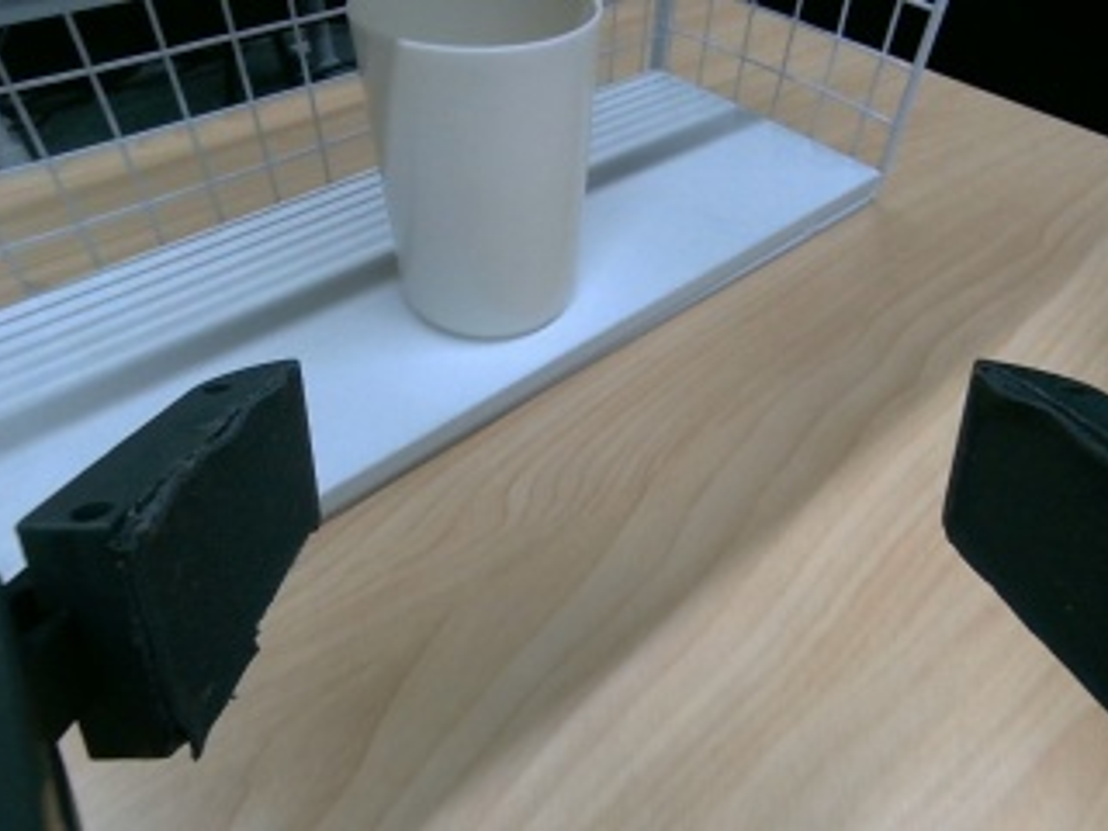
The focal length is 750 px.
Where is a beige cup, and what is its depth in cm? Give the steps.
Pixel: (483, 157)
Opposite edges: (379, 169), (586, 169)
Size in the image = 586 − 379 = 207 px
True size ≈ 6.4 cm
Distance = focal length × true size ÷ size in the image = 750 × 6.4 ÷ 207 = 23.2 cm
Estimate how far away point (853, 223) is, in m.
0.370
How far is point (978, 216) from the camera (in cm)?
38.1
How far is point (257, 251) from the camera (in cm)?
30.2
